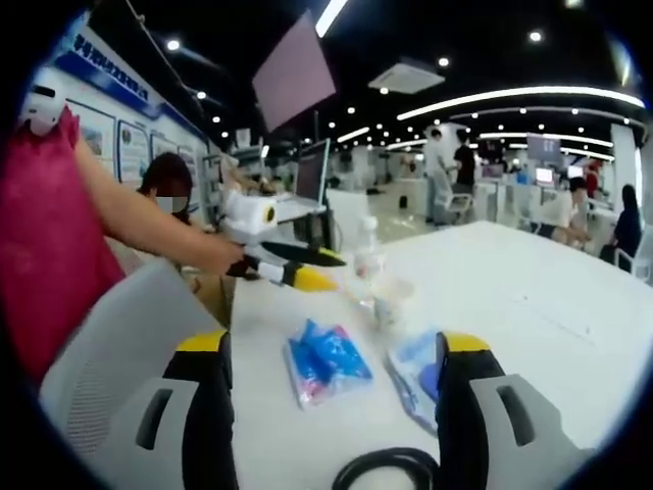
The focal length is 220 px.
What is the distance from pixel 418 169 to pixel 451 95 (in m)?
2.134

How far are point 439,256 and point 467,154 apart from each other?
2.948 m

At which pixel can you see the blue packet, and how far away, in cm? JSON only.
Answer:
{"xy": [324, 359], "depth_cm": 25.9}

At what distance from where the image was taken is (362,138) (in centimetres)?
493.5

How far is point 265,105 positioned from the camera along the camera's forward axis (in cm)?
88.7

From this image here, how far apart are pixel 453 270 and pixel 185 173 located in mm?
981

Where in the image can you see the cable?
(393, 456)

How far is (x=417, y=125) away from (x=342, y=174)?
2.366 m

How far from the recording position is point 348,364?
0.866ft

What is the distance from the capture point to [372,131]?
485.1cm

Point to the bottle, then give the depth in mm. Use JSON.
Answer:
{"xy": [365, 263], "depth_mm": 398}

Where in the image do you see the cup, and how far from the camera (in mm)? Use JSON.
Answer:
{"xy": [391, 304], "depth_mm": 311}

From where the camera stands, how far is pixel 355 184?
527.9 centimetres

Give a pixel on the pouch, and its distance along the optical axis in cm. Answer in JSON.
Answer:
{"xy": [420, 373], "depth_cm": 23.8}

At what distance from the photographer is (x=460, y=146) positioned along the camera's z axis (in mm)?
2667

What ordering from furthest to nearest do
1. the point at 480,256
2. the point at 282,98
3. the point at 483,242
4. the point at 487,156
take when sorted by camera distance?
the point at 487,156, the point at 282,98, the point at 483,242, the point at 480,256

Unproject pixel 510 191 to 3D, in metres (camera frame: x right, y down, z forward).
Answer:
(3.328, -0.920, 2.914)

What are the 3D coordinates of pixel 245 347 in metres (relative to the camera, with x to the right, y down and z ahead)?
(-0.150, 0.187, 0.327)

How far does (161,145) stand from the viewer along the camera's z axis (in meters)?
2.080

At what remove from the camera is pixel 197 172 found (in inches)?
141.79

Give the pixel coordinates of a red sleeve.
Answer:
(51, 225)

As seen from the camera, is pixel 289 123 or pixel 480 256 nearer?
pixel 480 256

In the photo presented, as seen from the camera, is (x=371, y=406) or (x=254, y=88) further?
(x=254, y=88)
